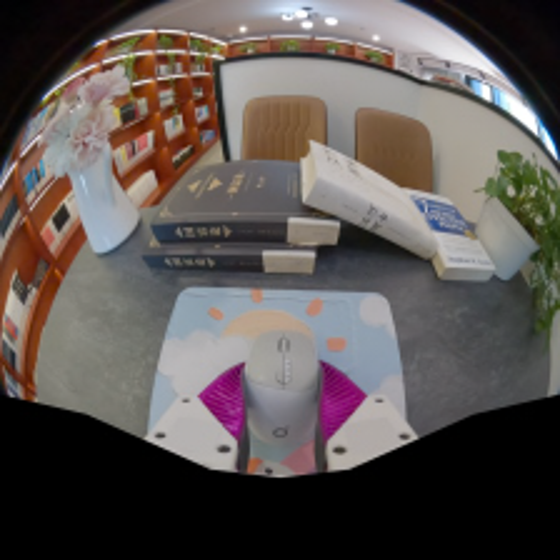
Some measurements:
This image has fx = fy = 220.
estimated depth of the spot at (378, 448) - 5.6 centimetres
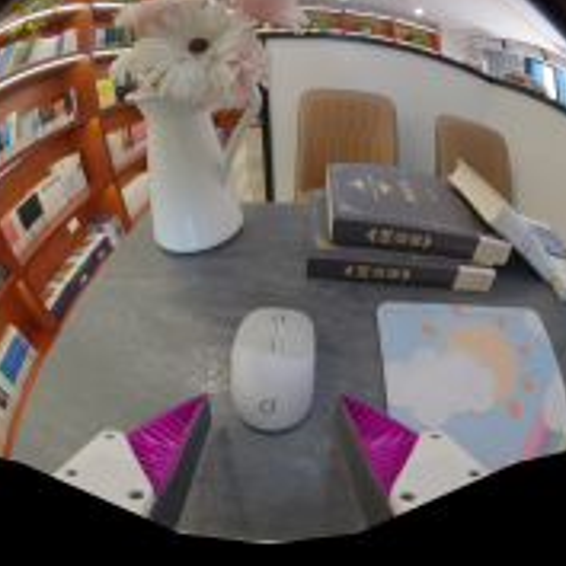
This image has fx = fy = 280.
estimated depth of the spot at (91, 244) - 141.9 centimetres
